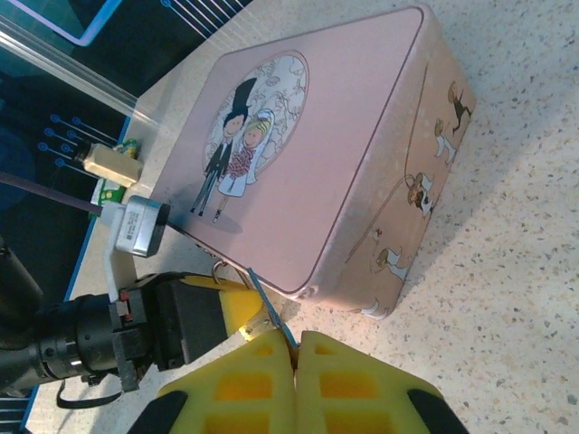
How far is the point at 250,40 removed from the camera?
1.762ft

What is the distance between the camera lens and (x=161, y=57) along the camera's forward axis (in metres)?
0.755

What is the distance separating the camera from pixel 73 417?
49.1cm

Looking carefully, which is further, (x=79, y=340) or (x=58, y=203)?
(x=58, y=203)

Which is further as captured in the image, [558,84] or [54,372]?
[54,372]

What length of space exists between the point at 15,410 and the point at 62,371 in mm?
580

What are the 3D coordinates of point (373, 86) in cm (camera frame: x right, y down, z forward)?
(4.5, -7.4, 19.4)

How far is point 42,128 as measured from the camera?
75.7 centimetres

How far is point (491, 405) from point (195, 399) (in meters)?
0.179

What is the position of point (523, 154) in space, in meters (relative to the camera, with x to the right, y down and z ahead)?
(0.140, -0.040, 0.212)

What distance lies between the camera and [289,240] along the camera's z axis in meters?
0.196

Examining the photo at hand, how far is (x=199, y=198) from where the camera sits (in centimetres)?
28.4

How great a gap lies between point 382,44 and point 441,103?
0.050m

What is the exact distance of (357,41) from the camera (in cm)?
21.8

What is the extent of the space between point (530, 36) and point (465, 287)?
174mm

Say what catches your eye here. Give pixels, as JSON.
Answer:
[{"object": "thin dark key", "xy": [270, 312]}]

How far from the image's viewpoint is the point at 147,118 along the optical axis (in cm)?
74.9

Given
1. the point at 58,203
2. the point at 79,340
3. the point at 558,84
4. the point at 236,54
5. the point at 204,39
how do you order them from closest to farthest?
the point at 558,84 < the point at 79,340 < the point at 236,54 < the point at 204,39 < the point at 58,203
